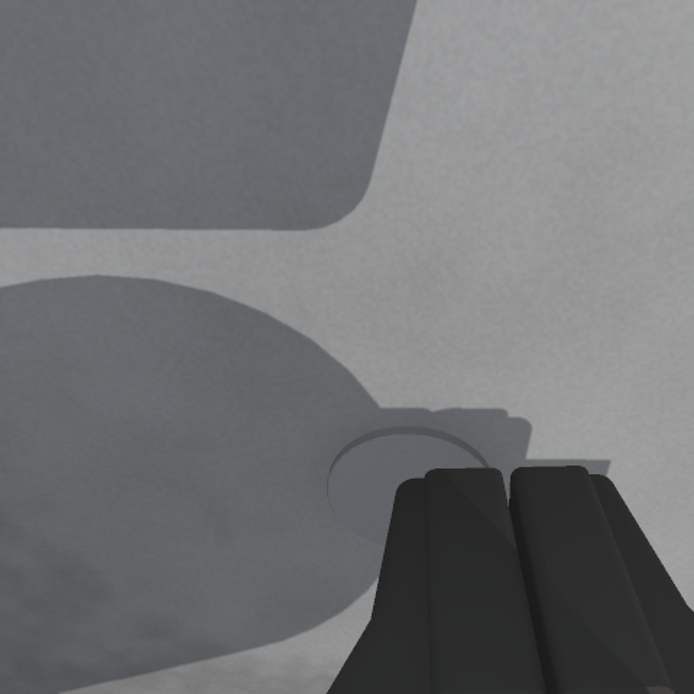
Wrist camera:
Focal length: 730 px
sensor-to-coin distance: 104 millimetres
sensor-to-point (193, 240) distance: 86 millimetres
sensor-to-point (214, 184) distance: 81 millimetres
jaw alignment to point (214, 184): left 32 millimetres, up 36 millimetres
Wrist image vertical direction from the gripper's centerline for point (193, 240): up
